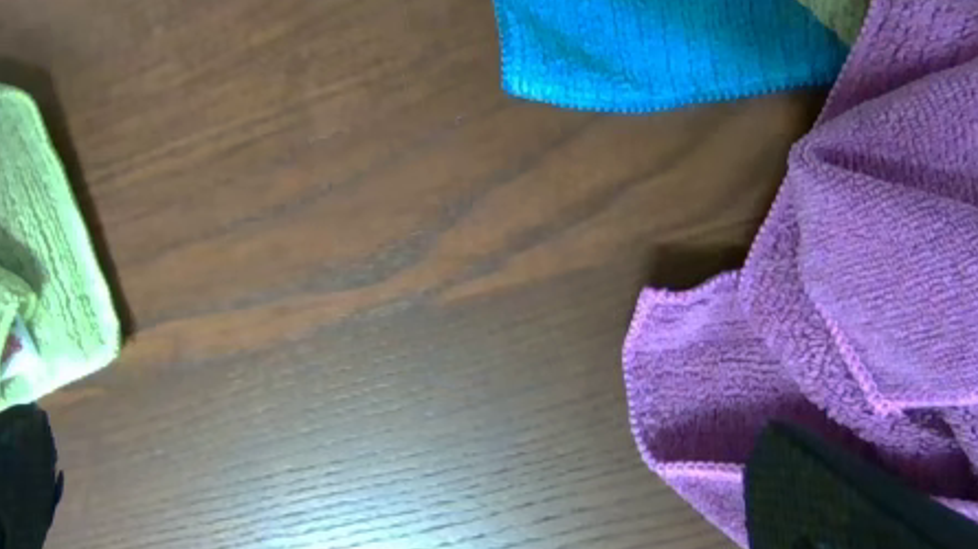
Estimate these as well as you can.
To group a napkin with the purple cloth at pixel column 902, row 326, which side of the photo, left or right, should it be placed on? Right
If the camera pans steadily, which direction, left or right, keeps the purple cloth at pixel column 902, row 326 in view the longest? Right
